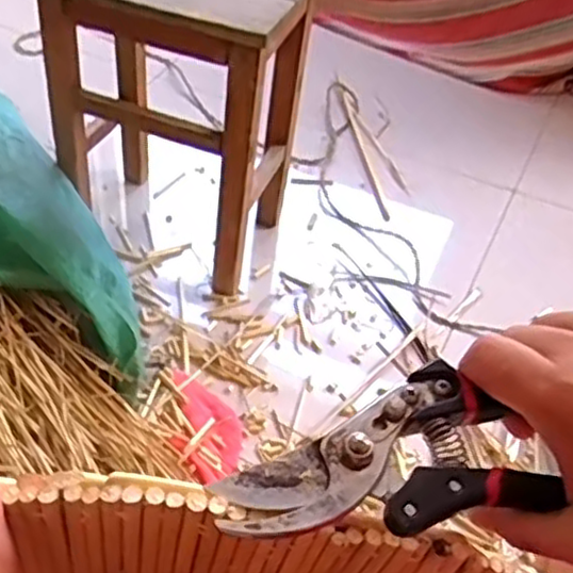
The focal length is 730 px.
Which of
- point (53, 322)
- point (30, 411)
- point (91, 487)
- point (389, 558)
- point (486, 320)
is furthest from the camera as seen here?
point (486, 320)

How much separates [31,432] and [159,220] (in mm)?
626

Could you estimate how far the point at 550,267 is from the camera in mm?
1425

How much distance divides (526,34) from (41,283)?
4.529 ft

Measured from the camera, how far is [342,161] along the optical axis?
5.136 feet

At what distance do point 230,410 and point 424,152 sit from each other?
2.586ft

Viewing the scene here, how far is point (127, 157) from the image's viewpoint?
1386 millimetres

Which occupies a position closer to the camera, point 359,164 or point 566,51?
point 359,164

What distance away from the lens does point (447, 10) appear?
6.744 ft

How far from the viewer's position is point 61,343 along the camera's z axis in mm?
979

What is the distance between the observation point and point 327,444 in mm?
302

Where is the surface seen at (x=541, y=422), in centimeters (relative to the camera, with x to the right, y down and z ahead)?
(9.6, 5.2, 28.8)

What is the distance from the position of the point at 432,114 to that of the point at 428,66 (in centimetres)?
25.7

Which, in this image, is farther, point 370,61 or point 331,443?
point 370,61

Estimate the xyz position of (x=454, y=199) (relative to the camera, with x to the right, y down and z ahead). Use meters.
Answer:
(0.317, -0.159, 1.511)

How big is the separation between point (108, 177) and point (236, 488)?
46.29 inches

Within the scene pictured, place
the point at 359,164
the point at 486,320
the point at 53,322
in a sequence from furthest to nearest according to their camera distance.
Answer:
the point at 359,164, the point at 486,320, the point at 53,322

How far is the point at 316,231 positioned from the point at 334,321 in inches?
8.98

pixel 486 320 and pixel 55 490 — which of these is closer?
pixel 55 490

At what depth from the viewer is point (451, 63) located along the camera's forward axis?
1948 millimetres

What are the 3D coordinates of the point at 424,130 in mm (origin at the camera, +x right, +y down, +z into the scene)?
(283, -319, 1665)

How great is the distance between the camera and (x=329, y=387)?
3.714 ft

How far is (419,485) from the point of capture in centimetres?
28.9
